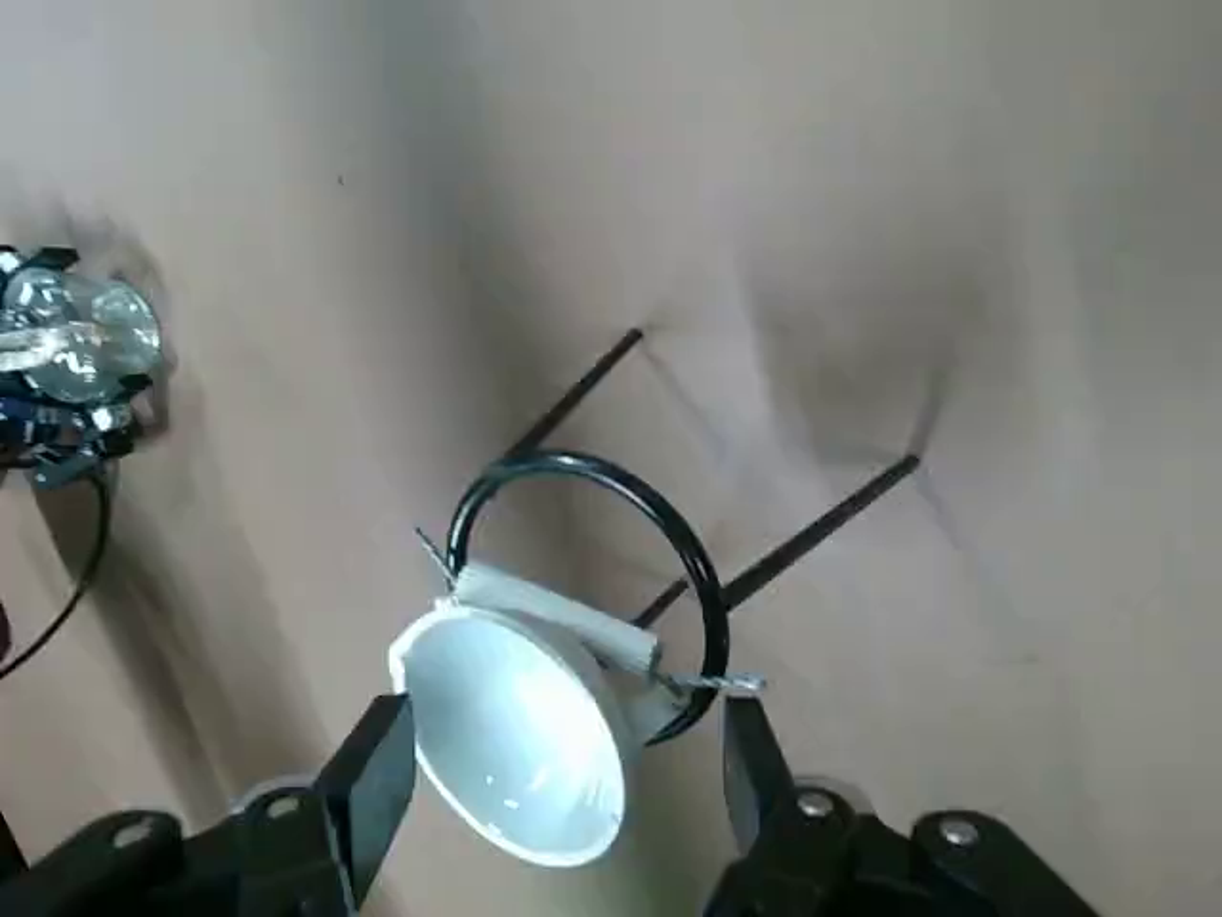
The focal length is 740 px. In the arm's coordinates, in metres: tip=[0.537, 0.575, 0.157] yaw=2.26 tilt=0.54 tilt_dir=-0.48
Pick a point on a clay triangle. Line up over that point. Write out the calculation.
Clay triangle: pixel (556, 608)
Where the gripper would land: (596, 696)
Offset right in the image ~ -0.018 m
Offset up in the image ~ 0.011 m
Image right, in the arm's axes = (cos(yaw), sin(yaw)) = (cos(2.26), sin(2.26)) = (-0.636, 0.772)
Image up, in the arm's axes = (-sin(yaw), cos(yaw)) = (-0.772, -0.636)
Move = offset right * image right + offset up * image up = -0.018 * (-0.636, 0.772) + 0.011 * (-0.772, -0.636) = (0.003, -0.021) m
New position = tip + move = (0.537, 0.575) + (0.003, -0.021) = (0.540, 0.554) m
Length of the move = sqrt(0.003**2 + (-0.021)**2) = 0.021 m
Lined up to begin with (within 0.02 m)? 0.021 >= 0.02, so no
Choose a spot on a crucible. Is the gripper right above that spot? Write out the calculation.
Crucible: pixel (512, 742)
Where the gripper would land: (596, 696)
Offset right in the image ~ -0.024 m
Offset up in the image ~ -0.021 m
Image right, in the arm's axes = (cos(yaw), sin(yaw)) = (cos(2.26), sin(2.26)) = (-0.636, 0.772)
Image up, in the arm's axes = (-sin(yaw), cos(yaw)) = (-0.772, -0.636)
Move = offset right * image right + offset up * image up = -0.024 * (-0.636, 0.772) + (-0.021) * (-0.772, -0.636) = (0.031, -0.005) m
New position = tip + move = (0.537, 0.575) + (0.031, -0.005) = (0.568, 0.570) m
Length of the move = sqrt(0.031**2 + (-0.005)**2) = 0.031 m
Lined up (within 0.02 m)? 0.031 >= 0.02, so no
